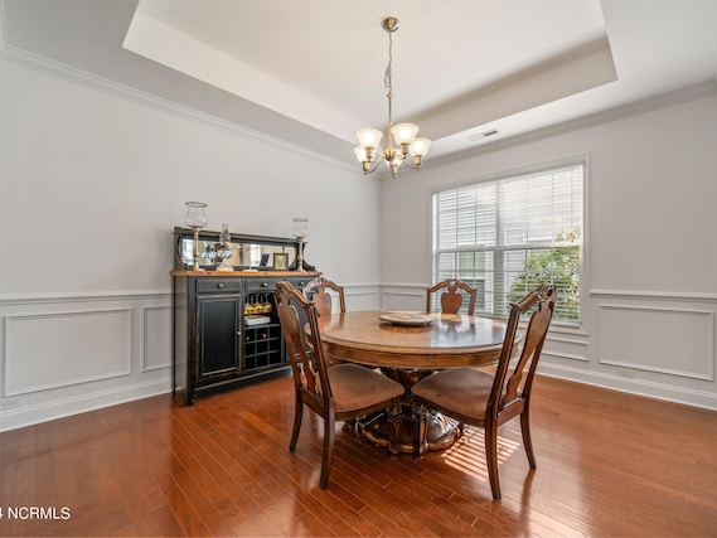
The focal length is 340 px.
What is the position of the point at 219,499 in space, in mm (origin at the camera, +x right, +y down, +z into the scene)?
(-688, 1145, 1682)

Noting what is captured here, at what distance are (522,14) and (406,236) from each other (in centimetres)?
299

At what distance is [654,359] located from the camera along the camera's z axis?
3024mm

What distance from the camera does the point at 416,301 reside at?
4902mm

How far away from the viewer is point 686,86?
9.25 feet

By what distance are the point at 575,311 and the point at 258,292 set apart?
327 cm

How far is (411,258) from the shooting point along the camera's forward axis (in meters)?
4.98

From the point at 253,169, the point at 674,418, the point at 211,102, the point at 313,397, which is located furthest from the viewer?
the point at 253,169

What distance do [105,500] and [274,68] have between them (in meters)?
3.30

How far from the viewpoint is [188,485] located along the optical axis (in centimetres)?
178

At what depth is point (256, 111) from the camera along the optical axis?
3.27 m

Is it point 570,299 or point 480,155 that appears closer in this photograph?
point 570,299

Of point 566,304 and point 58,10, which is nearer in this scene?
point 58,10

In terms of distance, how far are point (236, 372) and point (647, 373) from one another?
3.76m

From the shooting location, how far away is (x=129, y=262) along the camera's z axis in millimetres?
2941

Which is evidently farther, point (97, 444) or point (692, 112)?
point (692, 112)

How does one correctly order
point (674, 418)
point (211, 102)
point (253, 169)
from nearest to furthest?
point (674, 418) → point (211, 102) → point (253, 169)

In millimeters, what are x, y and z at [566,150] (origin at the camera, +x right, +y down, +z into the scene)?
(2195, -1251, 3556)

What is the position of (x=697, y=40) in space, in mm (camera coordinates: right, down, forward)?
(2286, -1538, 2267)

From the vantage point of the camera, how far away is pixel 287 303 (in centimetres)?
189

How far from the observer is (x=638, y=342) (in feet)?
10.2

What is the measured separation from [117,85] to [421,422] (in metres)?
3.54

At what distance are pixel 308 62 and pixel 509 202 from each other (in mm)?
2679
